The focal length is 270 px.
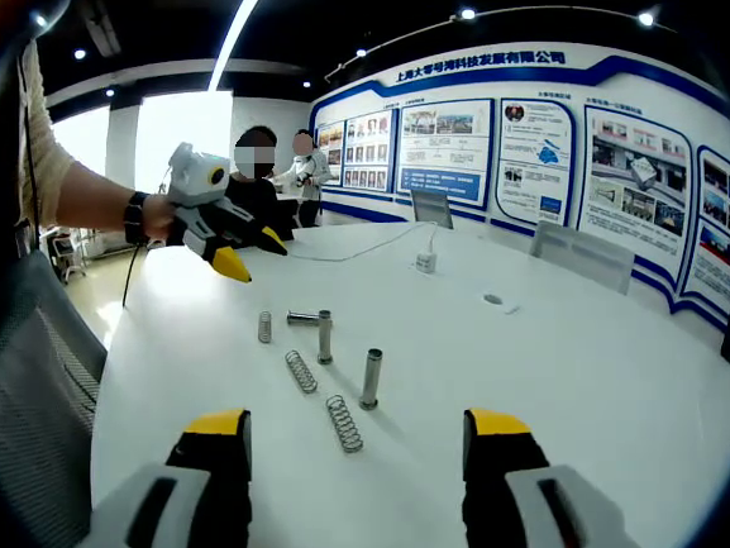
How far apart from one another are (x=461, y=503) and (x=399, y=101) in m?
3.353

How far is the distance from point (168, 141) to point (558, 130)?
191.88 inches

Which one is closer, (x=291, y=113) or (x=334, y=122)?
(x=334, y=122)

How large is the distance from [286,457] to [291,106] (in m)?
5.173

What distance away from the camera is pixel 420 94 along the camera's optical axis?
237.8 centimetres

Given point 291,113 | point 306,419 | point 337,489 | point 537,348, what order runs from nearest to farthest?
1. point 337,489
2. point 306,419
3. point 537,348
4. point 291,113

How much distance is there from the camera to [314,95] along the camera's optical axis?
4.073 metres

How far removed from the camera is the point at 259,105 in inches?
145.70

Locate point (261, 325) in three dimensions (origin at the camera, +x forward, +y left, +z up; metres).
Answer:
(0.302, 0.126, -0.062)

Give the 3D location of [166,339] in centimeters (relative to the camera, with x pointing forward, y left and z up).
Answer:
(25.7, 24.7, -7.9)

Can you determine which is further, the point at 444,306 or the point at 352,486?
the point at 444,306

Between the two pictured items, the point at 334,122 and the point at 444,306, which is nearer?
the point at 444,306

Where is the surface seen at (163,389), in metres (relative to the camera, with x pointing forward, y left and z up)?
(0.185, 0.194, -0.109)

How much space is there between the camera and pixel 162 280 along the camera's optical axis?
0.421 meters

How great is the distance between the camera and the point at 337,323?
34.3cm

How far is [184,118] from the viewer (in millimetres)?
2962

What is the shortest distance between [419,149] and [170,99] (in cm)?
395.9

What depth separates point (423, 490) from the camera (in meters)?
0.133

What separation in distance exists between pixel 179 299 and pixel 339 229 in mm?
646

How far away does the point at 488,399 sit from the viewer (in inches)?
8.69

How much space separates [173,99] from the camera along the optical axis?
2731 millimetres

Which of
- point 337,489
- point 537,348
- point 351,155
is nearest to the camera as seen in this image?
point 337,489

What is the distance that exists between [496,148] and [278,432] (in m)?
2.416
